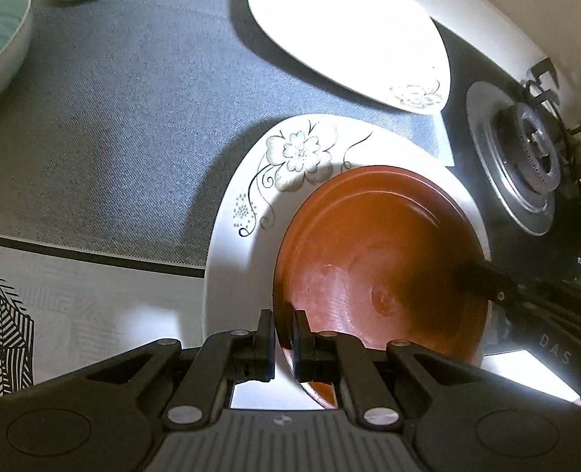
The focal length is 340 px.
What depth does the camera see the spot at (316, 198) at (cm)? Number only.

15.4

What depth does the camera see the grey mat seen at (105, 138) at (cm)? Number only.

14.7

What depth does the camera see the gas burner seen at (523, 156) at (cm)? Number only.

25.3

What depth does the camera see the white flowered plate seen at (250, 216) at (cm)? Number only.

14.5

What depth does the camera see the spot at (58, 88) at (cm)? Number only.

14.1

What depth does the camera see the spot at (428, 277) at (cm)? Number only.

18.1

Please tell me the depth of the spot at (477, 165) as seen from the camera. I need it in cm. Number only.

24.5

